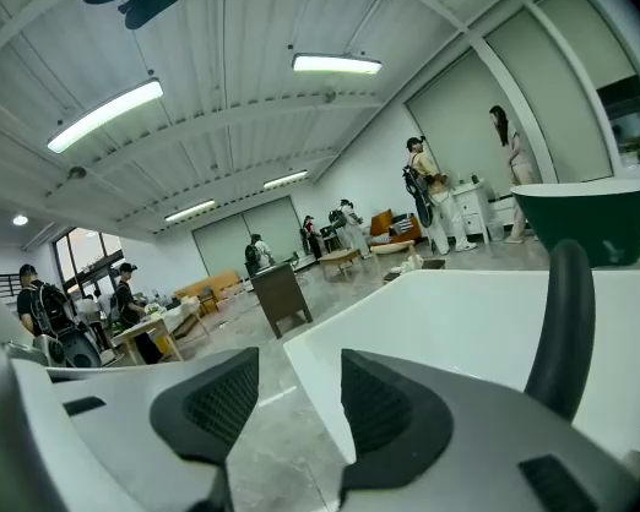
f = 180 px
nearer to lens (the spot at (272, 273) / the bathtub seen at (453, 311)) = the bathtub seen at (453, 311)
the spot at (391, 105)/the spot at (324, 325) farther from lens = the spot at (391, 105)
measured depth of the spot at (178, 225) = 13.1 feet
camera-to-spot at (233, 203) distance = 14.6 feet
